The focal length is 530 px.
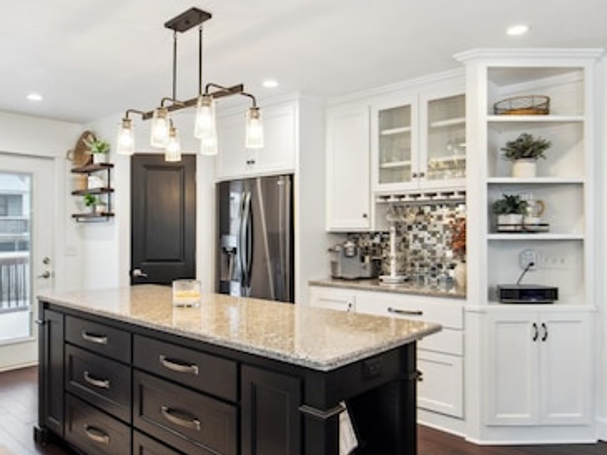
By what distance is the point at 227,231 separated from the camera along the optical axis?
4.73 m

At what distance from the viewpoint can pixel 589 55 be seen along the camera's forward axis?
11.1 feet

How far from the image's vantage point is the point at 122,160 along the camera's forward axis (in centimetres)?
493

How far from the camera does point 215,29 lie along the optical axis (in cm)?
277

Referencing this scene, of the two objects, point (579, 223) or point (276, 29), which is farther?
point (579, 223)

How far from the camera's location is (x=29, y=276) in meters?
5.13

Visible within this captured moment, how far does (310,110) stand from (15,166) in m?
2.96

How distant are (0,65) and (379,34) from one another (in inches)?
99.1

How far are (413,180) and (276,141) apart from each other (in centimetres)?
117

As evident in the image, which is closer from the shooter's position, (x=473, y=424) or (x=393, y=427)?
(x=393, y=427)

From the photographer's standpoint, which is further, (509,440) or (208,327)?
(509,440)

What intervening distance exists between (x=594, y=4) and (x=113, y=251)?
426 cm

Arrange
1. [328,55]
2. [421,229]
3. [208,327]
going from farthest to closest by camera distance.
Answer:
[421,229]
[328,55]
[208,327]

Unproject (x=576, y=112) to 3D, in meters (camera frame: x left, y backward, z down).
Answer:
(-1.81, -3.62, -0.78)

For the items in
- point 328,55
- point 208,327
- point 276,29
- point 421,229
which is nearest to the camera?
point 208,327

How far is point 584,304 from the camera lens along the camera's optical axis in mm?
3537

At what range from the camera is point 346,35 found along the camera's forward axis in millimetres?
2970

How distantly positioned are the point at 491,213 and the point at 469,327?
0.80 m

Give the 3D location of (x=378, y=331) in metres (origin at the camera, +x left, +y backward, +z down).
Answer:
(-0.29, -2.20, 0.41)

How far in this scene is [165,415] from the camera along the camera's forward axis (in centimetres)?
238

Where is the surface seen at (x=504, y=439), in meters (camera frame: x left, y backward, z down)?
(-1.24, -3.52, 1.30)

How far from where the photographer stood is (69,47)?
120 inches

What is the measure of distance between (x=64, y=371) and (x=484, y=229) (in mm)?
2704
